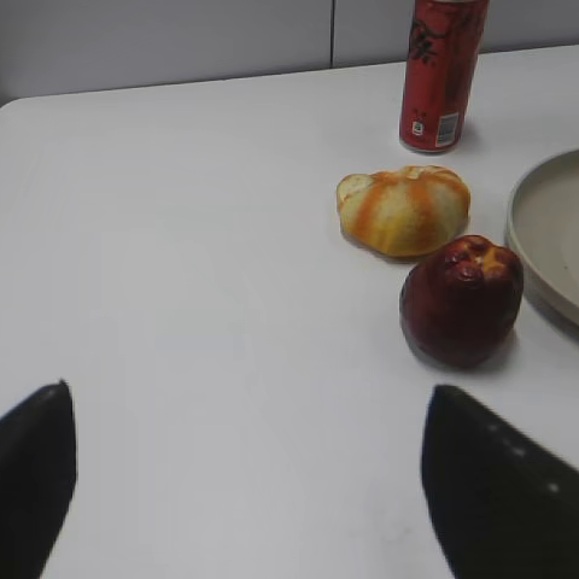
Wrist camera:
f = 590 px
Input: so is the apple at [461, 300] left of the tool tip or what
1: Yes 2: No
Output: 2
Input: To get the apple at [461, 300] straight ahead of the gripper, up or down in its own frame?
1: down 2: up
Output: 1
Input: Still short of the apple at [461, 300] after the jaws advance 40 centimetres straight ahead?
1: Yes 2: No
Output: 2
